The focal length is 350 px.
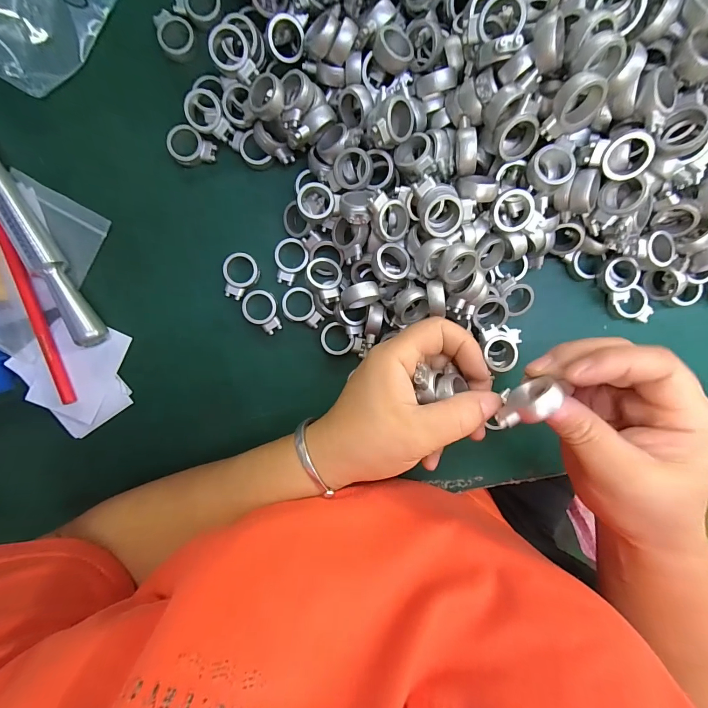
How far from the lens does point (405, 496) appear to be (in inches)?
8.78

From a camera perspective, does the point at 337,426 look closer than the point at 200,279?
Yes

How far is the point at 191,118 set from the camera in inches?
9.75

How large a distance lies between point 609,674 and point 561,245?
10.06 inches

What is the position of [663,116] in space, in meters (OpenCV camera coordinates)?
(0.180, -0.138, 0.204)

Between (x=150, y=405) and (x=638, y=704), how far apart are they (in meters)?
0.33

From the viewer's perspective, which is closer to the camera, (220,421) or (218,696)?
(218,696)

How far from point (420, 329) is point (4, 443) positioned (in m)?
0.34

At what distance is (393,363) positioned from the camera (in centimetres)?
19.1

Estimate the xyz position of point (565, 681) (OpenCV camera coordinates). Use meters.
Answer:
(0.090, 0.139, 0.148)

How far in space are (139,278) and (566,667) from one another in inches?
13.64

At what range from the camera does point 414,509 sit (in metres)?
0.21

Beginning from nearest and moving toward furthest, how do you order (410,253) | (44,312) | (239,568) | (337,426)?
(239,568)
(337,426)
(410,253)
(44,312)

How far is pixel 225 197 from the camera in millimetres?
266

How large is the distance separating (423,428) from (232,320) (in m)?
0.17

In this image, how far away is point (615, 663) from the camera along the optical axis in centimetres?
15.6

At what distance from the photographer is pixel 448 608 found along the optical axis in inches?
6.52

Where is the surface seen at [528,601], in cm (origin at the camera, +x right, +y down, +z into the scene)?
(8.8, 12.5, 17.7)

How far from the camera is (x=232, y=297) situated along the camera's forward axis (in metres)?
0.27

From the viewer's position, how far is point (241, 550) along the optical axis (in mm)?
150

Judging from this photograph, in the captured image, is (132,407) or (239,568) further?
(132,407)

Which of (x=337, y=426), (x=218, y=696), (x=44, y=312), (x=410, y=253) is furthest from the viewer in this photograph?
(x=44, y=312)

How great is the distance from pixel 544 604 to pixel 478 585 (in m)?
0.03
